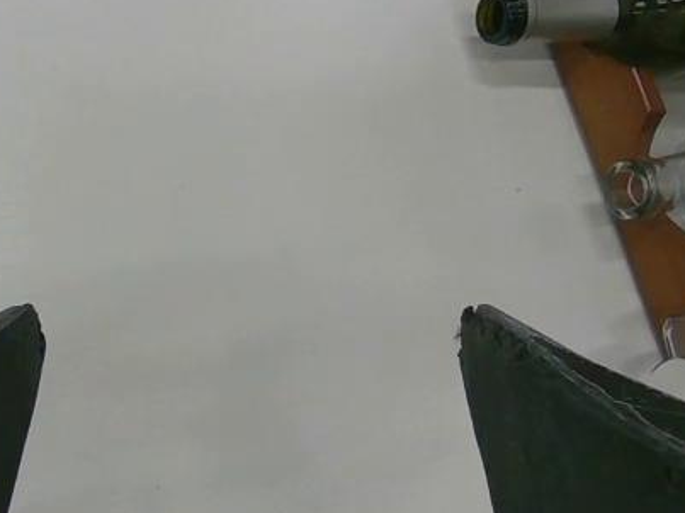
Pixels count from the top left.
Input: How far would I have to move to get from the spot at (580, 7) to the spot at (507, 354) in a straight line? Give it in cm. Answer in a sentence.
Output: The straight-line distance between the spot at (580, 7) and the spot at (507, 354) is 30.2 centimetres.
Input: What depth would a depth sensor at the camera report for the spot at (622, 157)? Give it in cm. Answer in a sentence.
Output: The spot at (622, 157) sits 39.5 centimetres from the camera.
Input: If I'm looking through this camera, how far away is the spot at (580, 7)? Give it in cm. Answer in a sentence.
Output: From the lens, the spot at (580, 7) is about 37.8 centimetres away.
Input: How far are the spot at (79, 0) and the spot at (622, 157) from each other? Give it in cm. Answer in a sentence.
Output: Between the spot at (79, 0) and the spot at (622, 157), the distance is 27.7 centimetres.
